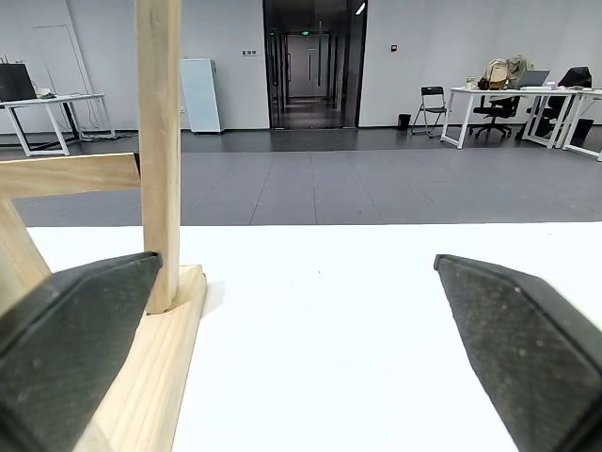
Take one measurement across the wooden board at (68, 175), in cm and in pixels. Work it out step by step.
Real span ≈ 2.5 cm
Edges: (67, 156), (70, 193)
Apparent span = sqrt((70 - 67)^2 + (193 - 156)^2) = 37 px
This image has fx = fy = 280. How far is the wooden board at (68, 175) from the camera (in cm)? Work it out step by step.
Depth = focal length * real span / apparent span = 280 * 2.5 / 37 = 18.9 cm
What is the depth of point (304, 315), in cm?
25.3
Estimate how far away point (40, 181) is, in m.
0.196
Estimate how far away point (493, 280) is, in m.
0.069
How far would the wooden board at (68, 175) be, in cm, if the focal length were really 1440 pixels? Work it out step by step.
Depth = focal length * real span / apparent span = 1440 * 2.5 / 37 = 97.3 cm
